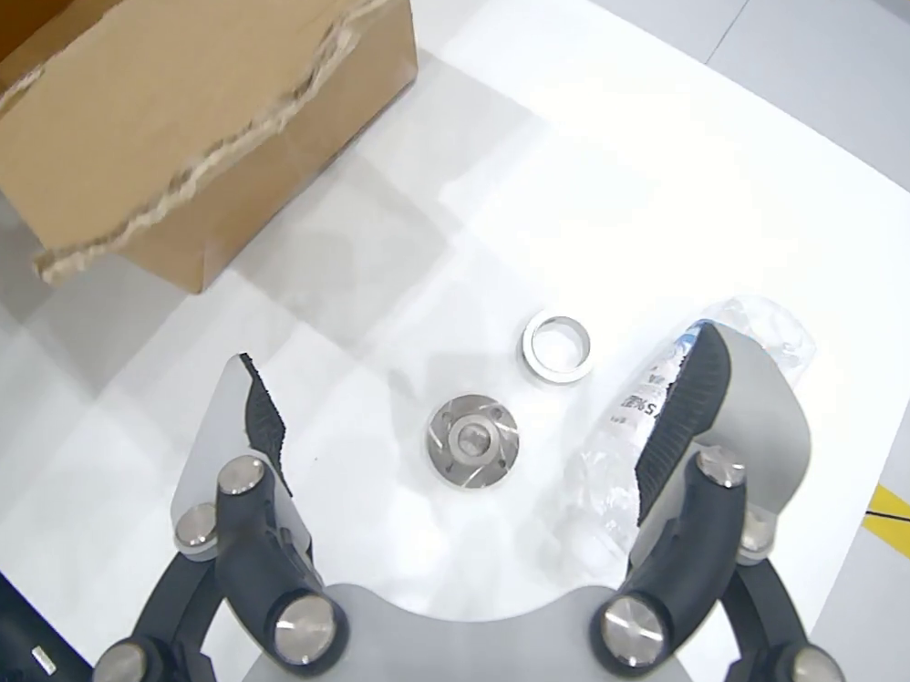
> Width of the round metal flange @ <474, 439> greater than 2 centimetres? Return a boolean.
True
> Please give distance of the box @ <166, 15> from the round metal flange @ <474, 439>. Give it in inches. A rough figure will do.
~10 inches
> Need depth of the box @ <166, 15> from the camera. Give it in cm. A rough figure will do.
~15 centimetres
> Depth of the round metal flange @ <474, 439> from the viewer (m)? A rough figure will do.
~0.27 metres
